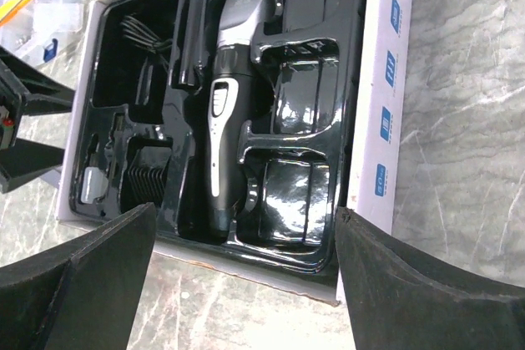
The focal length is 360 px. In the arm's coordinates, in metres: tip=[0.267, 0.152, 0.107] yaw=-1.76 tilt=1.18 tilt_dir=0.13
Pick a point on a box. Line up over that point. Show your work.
Box: at (366, 190)
Where the gripper would land: (315, 221)
Offset right in the image ≈ 0.035 m
Offset up in the image ≈ 0.012 m
Image right, in the arm's axes = (cos(yaw), sin(yaw)) = (cos(-1.76), sin(-1.76)) = (-0.188, -0.982)
Image up, in the arm's axes = (-sin(yaw), cos(yaw)) = (0.982, -0.188)
Move = offset right × image right + offset up × image up = 0.035 × (-0.188, -0.982) + 0.012 × (0.982, -0.188) = (0.005, -0.037) m
New position = tip + move = (0.267, 0.152) + (0.005, -0.037) = (0.272, 0.115) m
Length of the move = √(0.005² + (-0.037)²) = 0.037 m
Lined up before the move (within 0.02 m)? 0.037 ≥ 0.02, so no
